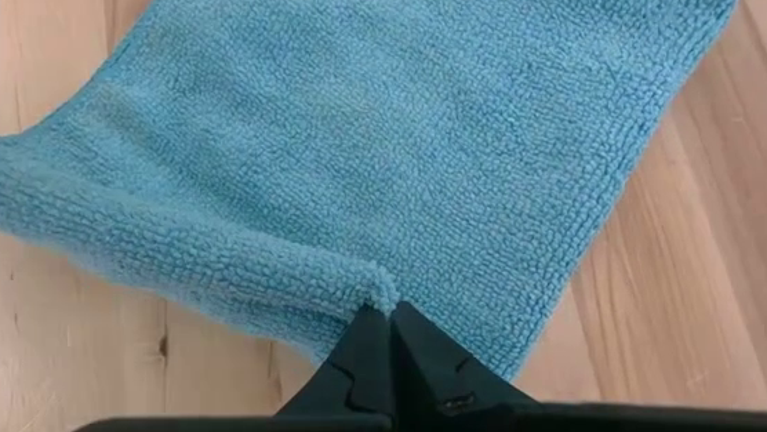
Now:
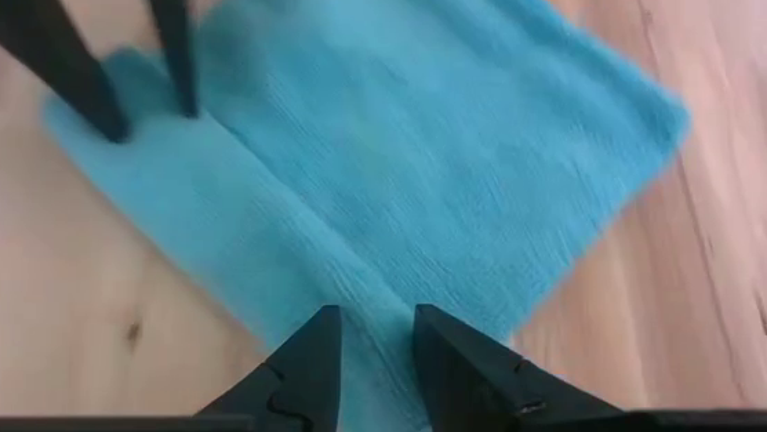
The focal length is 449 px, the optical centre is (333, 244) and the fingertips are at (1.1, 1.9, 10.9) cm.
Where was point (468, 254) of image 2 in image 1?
[500, 203]
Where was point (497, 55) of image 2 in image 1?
out of view
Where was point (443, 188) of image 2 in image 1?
[454, 133]
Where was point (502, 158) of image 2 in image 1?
[515, 79]
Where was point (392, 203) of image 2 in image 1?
[401, 161]
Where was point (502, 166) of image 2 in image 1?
[517, 89]
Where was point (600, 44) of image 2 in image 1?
out of view
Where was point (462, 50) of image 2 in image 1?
out of view
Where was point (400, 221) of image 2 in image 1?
[413, 183]
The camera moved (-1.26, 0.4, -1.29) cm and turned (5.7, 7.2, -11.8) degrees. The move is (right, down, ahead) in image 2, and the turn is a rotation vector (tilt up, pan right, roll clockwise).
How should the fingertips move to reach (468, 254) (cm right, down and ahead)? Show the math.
Same point in image 1: (500, 203)
Lens distortion: small
With the camera's turn undone = (500, 203) rotated by (-5.7, -7.2, 11.8) degrees = (439, 276)
Parallax in x = 439 - 468 = -29 px
Pixels from centre = 439 - 333 = 106 px
Depth = (focal length * move right - pixels from centre * move ahead) / parallax = (449 * (-1.26) - 106 * (-1.29)) / (-29) = (-565.74 - (-136.74)) / (-29) = -429 / (-29) = 14.8 cm
Right of the camera = (x - centre x) * depth / focal length = (468 - 333) * 14.8 / 449 = 4.4 cm
Down from the camera = (y - centre y) * depth / focal length = (254 - 244) * 14.8 / 449 = 0.3 cm
Offset = (right, down, depth) - fingertips = (4.4, 0.3, 14.8) - (1.1, 1.9, 10.9) = (3.3, -1.6, 3.9) cm
Would closing now pinch that exact spot? no
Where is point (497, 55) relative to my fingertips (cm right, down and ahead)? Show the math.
Same point in image 1: out of view, so can't triangulate
Depth by eye: about 16.6 cm
Right of the camera = (x - centre x) * depth / focal length = (497 - 333) * 16.6 / 449 = 6.1 cm
Down from the camera = (y - centre y) * depth / focal length = (55 - 244) * 16.6 / 449 = -7.0 cm
Offset = (right, down, depth) - fingertips = (6.1, -7.0, 16.6) - (1.1, 1.9, 10.9) = (5.0, -8.9, 5.7) cm
Would closing now pinch that exact spot? no
